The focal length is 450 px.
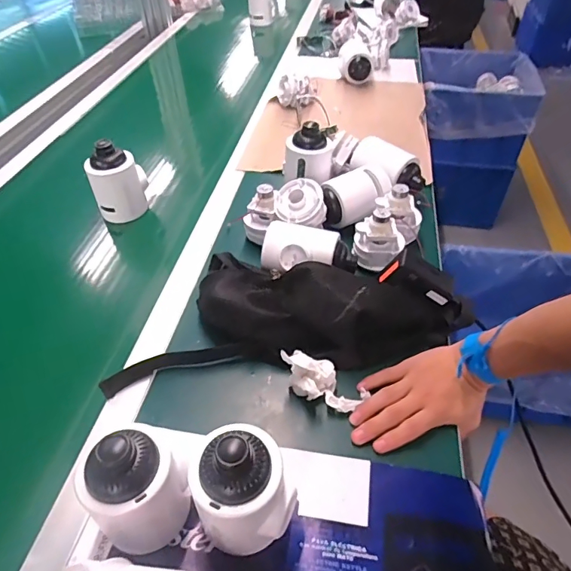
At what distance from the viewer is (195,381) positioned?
0.53 metres

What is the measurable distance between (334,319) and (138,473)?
0.27 meters

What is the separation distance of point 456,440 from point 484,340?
0.11m

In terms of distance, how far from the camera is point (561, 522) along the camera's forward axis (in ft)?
3.66

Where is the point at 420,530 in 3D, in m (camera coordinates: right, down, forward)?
(0.122, 0.221, 0.406)

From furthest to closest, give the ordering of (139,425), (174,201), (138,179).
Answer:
(174,201)
(138,179)
(139,425)

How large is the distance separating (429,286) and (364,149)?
1.083 feet

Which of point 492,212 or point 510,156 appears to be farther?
point 492,212

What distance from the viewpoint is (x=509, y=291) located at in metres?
1.42

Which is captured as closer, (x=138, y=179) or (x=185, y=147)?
(x=138, y=179)

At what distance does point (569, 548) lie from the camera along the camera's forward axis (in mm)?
1087

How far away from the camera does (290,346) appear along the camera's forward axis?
1.749 ft

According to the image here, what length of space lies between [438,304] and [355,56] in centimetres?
76.4

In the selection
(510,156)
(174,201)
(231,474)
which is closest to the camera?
(231,474)

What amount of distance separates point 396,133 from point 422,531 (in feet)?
2.45

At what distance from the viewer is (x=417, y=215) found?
0.69m

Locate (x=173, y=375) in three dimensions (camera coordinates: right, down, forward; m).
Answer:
(-0.133, 0.107, 0.536)

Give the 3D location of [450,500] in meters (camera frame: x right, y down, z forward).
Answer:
(0.154, 0.202, 0.423)

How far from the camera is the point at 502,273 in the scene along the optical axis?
54.86 inches

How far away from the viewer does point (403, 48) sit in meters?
1.28

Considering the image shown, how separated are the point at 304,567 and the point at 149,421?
0.22 m

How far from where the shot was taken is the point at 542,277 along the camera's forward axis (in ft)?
4.51

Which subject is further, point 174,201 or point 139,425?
point 174,201
